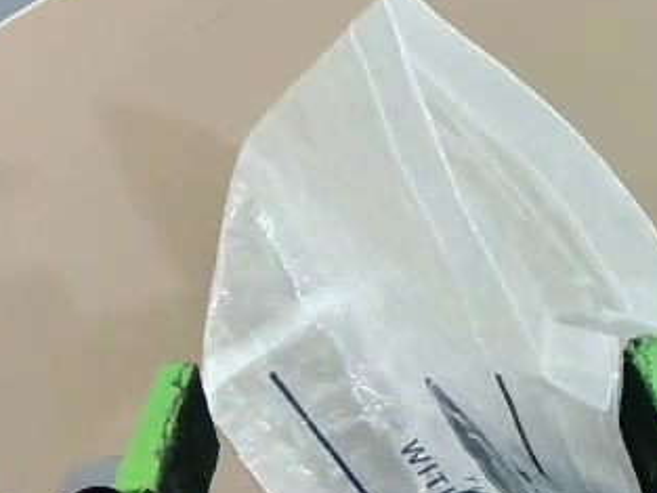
[INFO] farther one between the point at 36,313 and the point at 181,426: The point at 36,313.
[INFO] the point at 61,124 z distance from camera: 32.1 cm.
[INFO] the point at 250,3 camera distance: 34.1 cm.
[INFO] measured distance the point at 74,175 to the point at 9,460: 13.2 cm.
[INFO] the point at 9,460 z distance from camera: 31.8 cm.
[INFO] depth of the point at 24,401: 32.0 cm.
[INFO] range to the point at 74,175: 32.4 cm.
